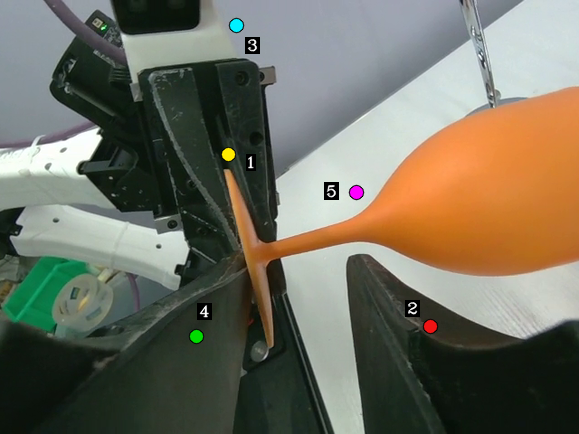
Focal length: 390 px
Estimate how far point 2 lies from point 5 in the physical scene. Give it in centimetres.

Around 55.1 centimeters

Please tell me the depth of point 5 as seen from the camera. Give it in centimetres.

Around 61.8 centimeters

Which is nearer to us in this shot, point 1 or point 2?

Point 2

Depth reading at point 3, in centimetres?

Around 61.6 centimeters

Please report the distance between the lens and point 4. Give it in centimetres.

Around 8.3 centimeters

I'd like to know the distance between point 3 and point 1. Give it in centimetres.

Around 49.4 centimeters

